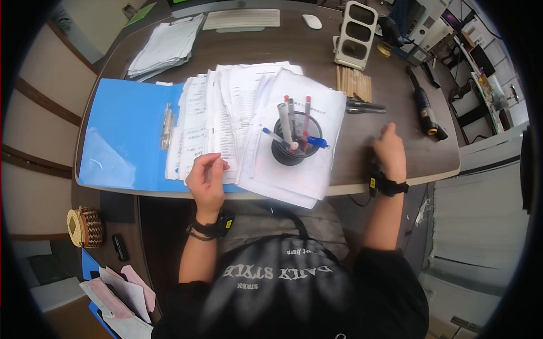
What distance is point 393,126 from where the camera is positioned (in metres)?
0.348

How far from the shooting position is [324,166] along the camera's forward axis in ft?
1.279

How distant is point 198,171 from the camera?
29.4cm

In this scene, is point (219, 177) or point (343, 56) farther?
point (343, 56)

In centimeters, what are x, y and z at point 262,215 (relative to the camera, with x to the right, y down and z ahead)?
(-1.7, 13.7, 52.1)

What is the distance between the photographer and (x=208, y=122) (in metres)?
0.391

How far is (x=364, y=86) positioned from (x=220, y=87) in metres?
0.427

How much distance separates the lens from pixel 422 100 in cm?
43.6

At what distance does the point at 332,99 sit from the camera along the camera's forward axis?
411mm

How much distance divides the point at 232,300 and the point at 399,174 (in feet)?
1.333

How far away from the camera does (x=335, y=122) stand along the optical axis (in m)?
0.404

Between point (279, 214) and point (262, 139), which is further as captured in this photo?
point (279, 214)

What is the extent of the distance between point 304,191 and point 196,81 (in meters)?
0.403

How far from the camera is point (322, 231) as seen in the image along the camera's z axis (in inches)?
19.06

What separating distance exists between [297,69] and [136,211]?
71.7 cm

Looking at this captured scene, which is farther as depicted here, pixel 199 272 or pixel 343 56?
pixel 343 56

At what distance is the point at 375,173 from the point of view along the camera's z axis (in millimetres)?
353

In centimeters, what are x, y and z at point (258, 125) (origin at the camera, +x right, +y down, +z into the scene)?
(-2.3, -10.5, 39.5)

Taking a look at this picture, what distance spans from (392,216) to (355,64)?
464mm

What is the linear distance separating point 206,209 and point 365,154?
0.414m

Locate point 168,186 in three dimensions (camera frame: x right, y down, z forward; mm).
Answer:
(-243, 38, 377)
